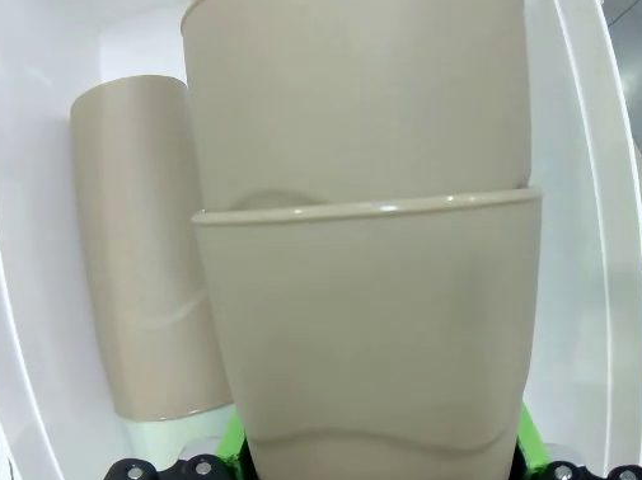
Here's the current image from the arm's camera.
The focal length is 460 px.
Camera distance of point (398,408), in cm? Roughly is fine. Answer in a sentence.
The z-distance from the camera to point (398,408) is 7 cm.

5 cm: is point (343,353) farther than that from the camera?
yes

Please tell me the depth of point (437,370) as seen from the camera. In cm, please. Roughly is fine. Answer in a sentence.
Point (437,370) has a depth from the camera of 7 cm.

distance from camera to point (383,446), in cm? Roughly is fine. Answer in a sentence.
Point (383,446) sits 7 cm from the camera.

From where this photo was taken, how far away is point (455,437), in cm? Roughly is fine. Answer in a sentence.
Point (455,437) is at a depth of 7 cm.

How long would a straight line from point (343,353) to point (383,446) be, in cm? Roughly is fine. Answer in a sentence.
Going straight from point (343,353) to point (383,446) covers 2 cm.

